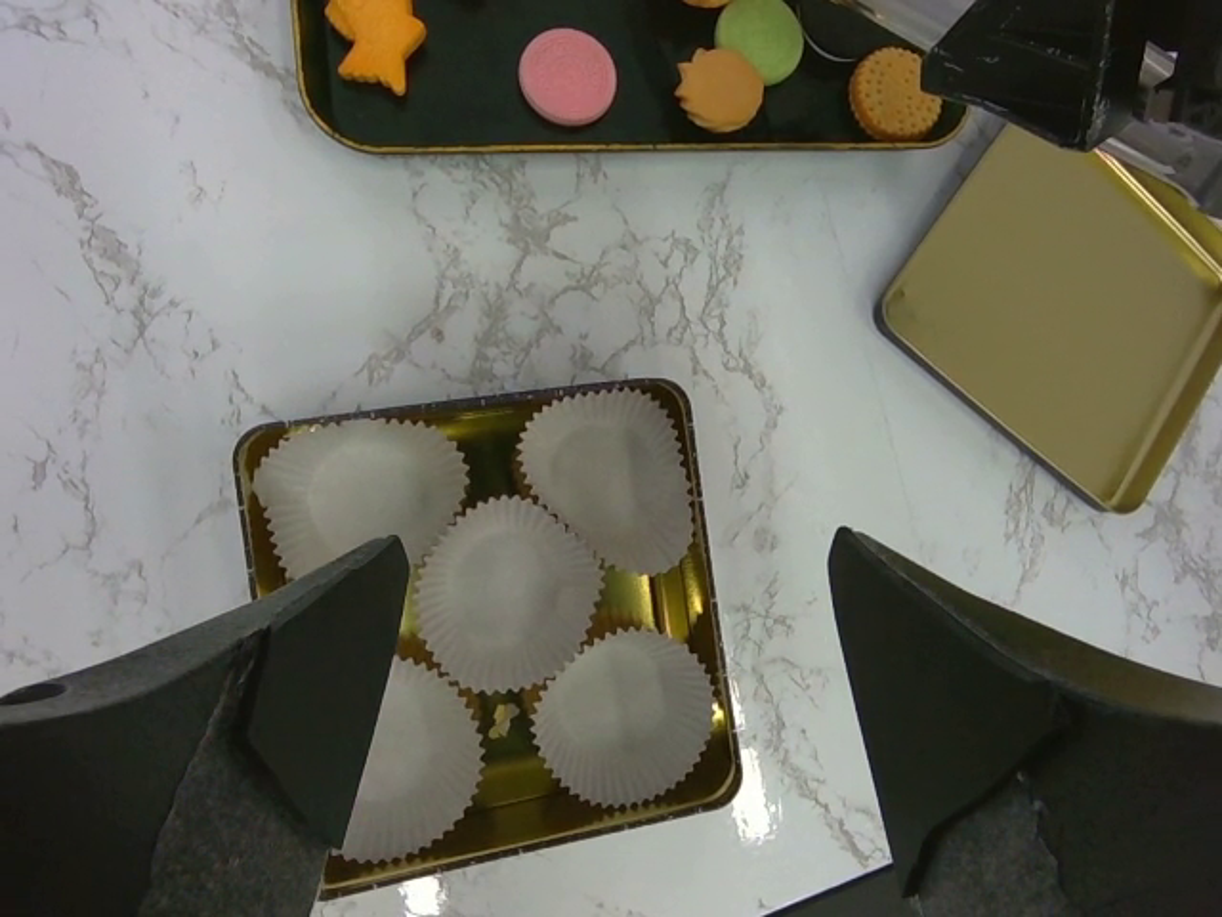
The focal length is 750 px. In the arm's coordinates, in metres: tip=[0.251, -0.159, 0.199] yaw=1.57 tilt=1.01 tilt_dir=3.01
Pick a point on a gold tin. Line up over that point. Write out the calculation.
Gold tin: at (524, 810)
Going straight down, the gripper lands at: (542, 551)
Offset right in the picture ≈ -0.007 m
Offset up in the picture ≈ -0.106 m
Picture right, in the arm's axes = (cos(yaw), sin(yaw)) = (cos(1.57), sin(1.57)) = (0.001, 1.000)
Picture up, in the arm's axes = (-sin(yaw), cos(yaw)) = (-1.000, 0.001)
Move = offset right · picture right + offset up · picture up = -0.007 · (0.001, 1.000) + (-0.106) · (-1.000, 0.001) = (0.106, -0.007) m
Target = tip + move = (0.251, -0.159) + (0.106, -0.007) = (0.357, -0.166) m
Distance to move = √(0.106² + (-0.007)²) = 0.106 m
Lined up to begin with (within 0.02 m)? 0.106 ≥ 0.02, so no
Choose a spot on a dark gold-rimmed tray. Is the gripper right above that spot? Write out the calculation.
Dark gold-rimmed tray: at (464, 106)
Going straight down, the gripper lands at: (542, 551)
Offset right in the picture ≈ -0.034 m
Offset up in the picture ≈ 0.199 m
Picture right, in the arm's axes = (cos(yaw), sin(yaw)) = (cos(1.57), sin(1.57)) = (0.001, 1.000)
Picture up, in the arm's axes = (-sin(yaw), cos(yaw)) = (-1.000, 0.001)
Move = offset right · picture right + offset up · picture up = -0.034 · (0.001, 1.000) + 0.199 · (-1.000, 0.001) = (-0.199, -0.034) m
Target = tip + move = (0.251, -0.159) + (-0.199, -0.034) = (0.052, -0.193) m
Distance to move = √((-0.199)² + (-0.034)²) = 0.202 m
Lined up (within 0.02 m)? 0.202 ≥ 0.02, so no
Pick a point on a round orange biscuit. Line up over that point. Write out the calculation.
Round orange biscuit: at (892, 109)
Going straight down, the gripper lands at: (542, 551)
Offset right in the picture ≈ 0.172 m
Offset up in the picture ≈ 0.214 m
Picture right, in the arm's axes = (cos(yaw), sin(yaw)) = (cos(1.57), sin(1.57)) = (0.001, 1.000)
Picture up, in the arm's axes = (-sin(yaw), cos(yaw)) = (-1.000, 0.001)
Move = offset right · picture right + offset up · picture up = 0.172 · (0.001, 1.000) + 0.214 · (-1.000, 0.001) = (-0.214, 0.172) m
Target = tip + move = (0.251, -0.159) + (-0.214, 0.172) = (0.037, 0.013) m
Distance to move = √((-0.214)² + 0.172²) = 0.275 m
Lined up to begin with (within 0.02 m)? 0.275 ≥ 0.02, so no
